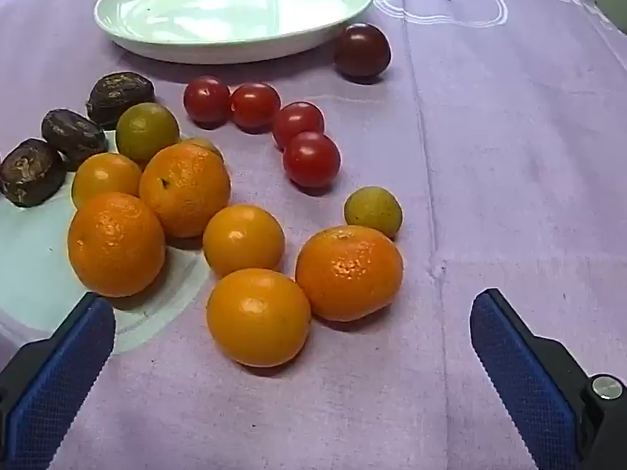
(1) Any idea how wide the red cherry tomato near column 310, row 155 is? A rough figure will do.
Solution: around 3 cm
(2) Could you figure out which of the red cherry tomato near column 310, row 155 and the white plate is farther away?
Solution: the white plate
